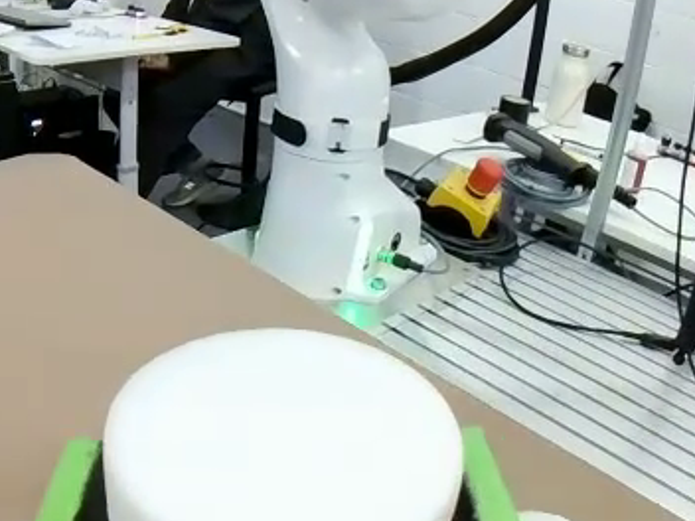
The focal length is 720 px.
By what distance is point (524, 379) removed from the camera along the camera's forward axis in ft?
2.156

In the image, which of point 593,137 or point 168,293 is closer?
point 168,293

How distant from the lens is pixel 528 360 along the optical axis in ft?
2.257

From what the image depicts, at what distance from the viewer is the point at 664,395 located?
25.69 inches

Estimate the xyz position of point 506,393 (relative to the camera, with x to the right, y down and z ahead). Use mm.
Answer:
(147, 121, 638)

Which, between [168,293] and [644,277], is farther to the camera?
[644,277]

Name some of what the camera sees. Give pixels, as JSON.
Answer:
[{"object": "stopper", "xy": [281, 468]}]

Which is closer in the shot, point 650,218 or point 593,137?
point 650,218

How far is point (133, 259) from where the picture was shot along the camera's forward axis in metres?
0.495

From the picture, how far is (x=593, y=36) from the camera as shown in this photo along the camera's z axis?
241.8cm

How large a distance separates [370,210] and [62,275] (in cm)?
32.6

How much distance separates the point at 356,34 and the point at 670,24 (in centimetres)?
197.5

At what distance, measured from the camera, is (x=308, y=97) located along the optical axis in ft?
2.107

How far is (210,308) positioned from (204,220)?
228.9 cm

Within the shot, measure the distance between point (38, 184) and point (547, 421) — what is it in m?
0.502

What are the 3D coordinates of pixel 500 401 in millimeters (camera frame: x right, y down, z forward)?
(138, 126, 623)

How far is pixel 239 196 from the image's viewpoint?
2804 millimetres

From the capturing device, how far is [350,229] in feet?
2.268
